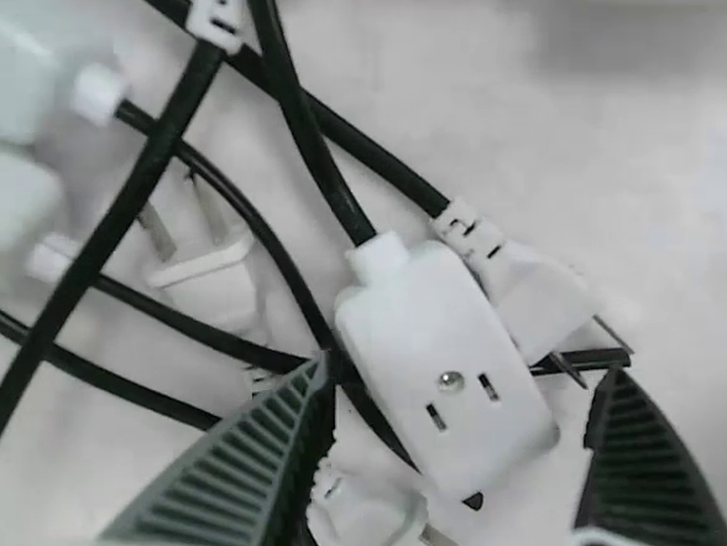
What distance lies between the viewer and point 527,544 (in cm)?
16.5

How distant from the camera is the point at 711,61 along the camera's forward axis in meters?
0.10

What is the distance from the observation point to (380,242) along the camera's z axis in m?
0.11

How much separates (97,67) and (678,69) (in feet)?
0.35

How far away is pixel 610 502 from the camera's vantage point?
0.09m

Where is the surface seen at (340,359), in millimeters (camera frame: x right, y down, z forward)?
(-5, 20, 132)

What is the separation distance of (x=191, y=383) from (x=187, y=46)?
77 millimetres

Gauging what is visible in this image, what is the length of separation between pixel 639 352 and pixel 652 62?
0.218 ft

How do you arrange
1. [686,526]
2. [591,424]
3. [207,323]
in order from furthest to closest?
1. [207,323]
2. [591,424]
3. [686,526]

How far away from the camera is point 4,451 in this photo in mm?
148

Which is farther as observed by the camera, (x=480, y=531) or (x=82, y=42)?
(x=480, y=531)

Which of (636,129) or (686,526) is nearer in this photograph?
(686,526)

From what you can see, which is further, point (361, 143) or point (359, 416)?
point (359, 416)

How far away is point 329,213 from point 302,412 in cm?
4.1

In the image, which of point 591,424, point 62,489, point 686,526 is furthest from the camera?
point 62,489

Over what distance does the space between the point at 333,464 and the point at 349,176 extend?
0.08 metres

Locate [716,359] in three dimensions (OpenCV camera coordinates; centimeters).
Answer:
(8.5, 2.1, 13.6)

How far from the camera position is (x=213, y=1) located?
99 mm

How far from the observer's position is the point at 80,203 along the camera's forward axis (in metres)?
0.12

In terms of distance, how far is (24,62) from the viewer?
8.8 centimetres

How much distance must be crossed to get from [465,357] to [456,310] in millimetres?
10

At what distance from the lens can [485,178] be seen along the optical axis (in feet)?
0.38

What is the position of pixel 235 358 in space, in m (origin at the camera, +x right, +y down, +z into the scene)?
(-0.029, 0.020, 0.129)
